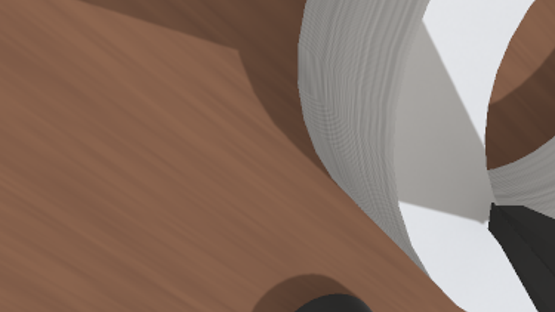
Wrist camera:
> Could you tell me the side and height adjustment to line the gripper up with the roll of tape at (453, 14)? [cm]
right: 4.2 cm; up: 4.1 cm
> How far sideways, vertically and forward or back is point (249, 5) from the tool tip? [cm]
right: 0.7 cm; up: 3.6 cm; forward: 3.7 cm
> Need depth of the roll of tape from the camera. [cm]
12.3 cm
